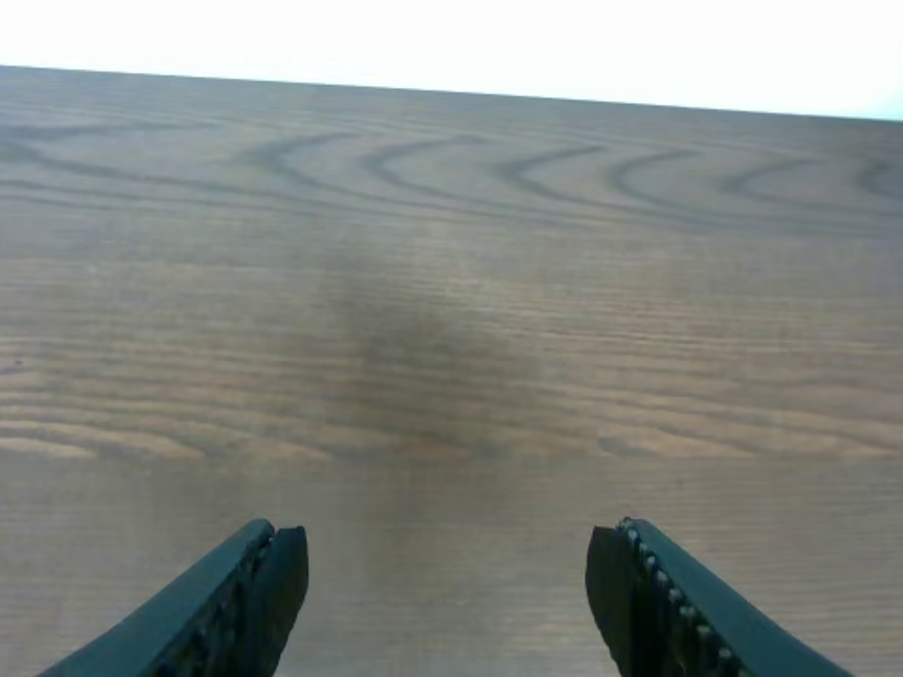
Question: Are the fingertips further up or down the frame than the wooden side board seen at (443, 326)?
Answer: down

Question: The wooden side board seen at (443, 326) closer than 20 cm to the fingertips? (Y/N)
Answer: N

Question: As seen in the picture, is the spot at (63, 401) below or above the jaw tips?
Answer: above

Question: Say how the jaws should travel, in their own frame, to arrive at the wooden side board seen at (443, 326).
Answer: left 0.5 cm, down 10.6 cm, forward 31.4 cm

